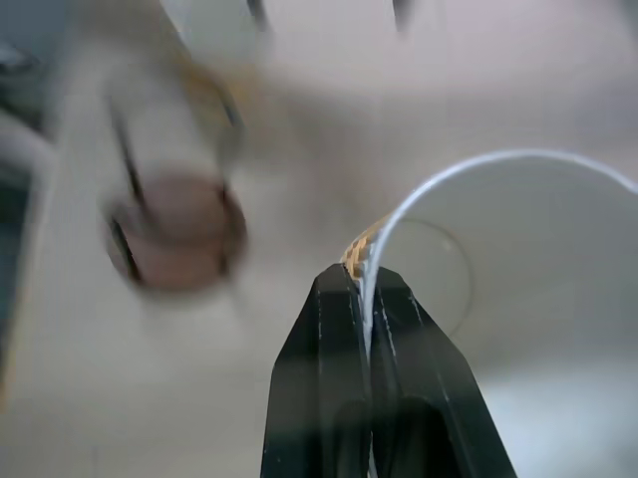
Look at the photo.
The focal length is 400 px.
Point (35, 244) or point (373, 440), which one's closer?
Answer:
Point (373, 440).
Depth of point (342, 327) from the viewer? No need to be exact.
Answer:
~7 cm.
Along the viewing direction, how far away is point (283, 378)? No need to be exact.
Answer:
~6 cm.
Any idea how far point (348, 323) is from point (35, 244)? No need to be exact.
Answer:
~30 cm.
